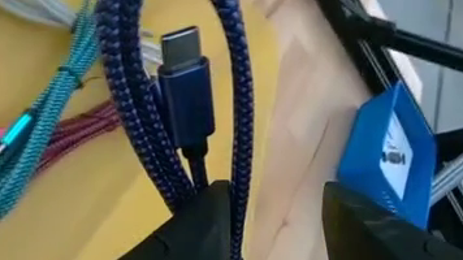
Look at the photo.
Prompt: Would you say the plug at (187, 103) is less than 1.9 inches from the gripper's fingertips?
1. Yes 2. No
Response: 1

